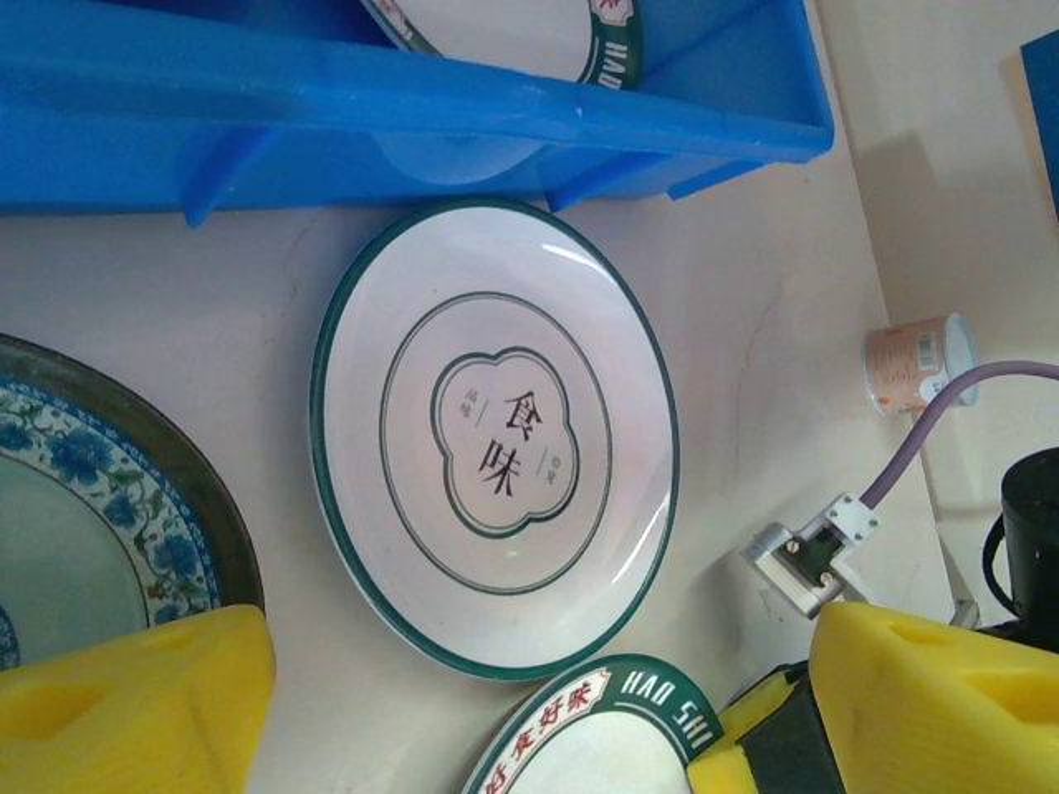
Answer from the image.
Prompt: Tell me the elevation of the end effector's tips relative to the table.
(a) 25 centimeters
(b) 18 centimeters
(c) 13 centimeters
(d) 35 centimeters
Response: (c)

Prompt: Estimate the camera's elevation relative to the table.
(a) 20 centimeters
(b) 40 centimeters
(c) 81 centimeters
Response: (a)

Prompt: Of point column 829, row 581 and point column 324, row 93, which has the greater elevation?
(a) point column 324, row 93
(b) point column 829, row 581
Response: (a)

